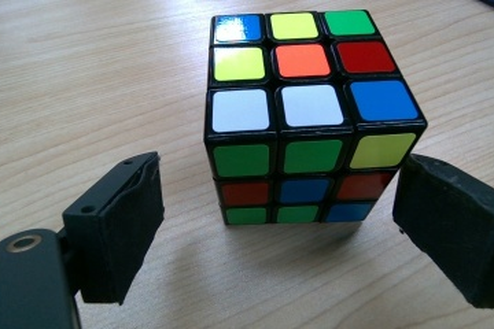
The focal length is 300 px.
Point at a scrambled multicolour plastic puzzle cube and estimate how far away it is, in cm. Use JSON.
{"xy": [316, 126], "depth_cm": 6.6}
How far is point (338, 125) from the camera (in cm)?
6.6
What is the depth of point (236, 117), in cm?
6.8
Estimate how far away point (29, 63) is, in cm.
18.5
